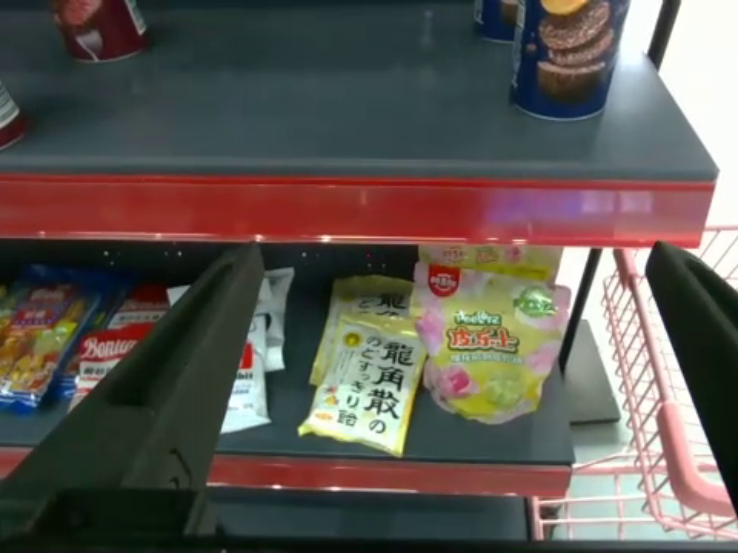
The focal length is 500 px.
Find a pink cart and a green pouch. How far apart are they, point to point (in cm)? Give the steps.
Pink cart: at (680, 446), depth ≈ 39.2 cm
Green pouch: at (495, 346), depth ≈ 56.5 cm
Difference across the image ≈ 12.8 cm
Depth difference = 56.5 - 39.2 = 17.3 cm
Total distance = √(difference across the image² + depth difference²) = √(12.8² + 17.3²) = 21.5 cm
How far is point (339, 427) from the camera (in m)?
0.618
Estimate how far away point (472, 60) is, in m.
0.410
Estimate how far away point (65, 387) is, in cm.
67.8
